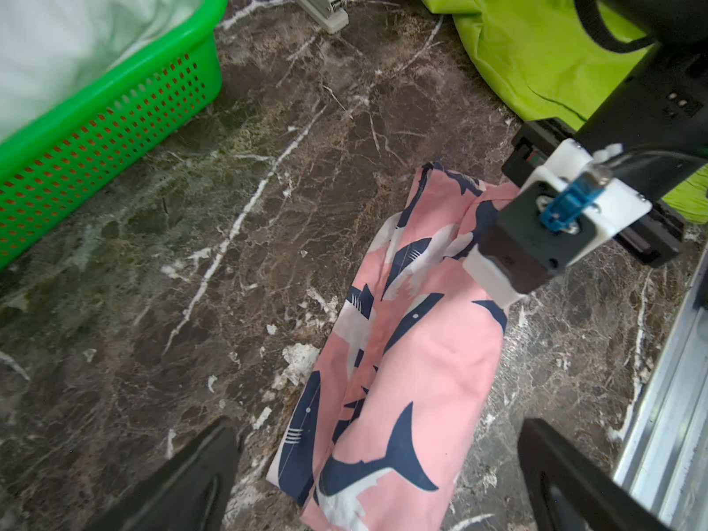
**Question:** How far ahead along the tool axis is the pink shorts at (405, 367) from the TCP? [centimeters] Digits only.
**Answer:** 8.3

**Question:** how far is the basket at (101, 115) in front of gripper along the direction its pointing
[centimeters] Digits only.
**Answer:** 18.1

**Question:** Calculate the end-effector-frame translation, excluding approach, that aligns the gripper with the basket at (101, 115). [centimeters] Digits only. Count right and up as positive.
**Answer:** (-20.7, 8.1)

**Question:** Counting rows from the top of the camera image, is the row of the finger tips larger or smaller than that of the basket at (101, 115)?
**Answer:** larger

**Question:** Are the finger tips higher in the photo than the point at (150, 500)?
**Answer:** yes

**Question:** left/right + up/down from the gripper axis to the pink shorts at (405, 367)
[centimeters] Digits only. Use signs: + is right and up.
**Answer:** (1.6, -5.7)

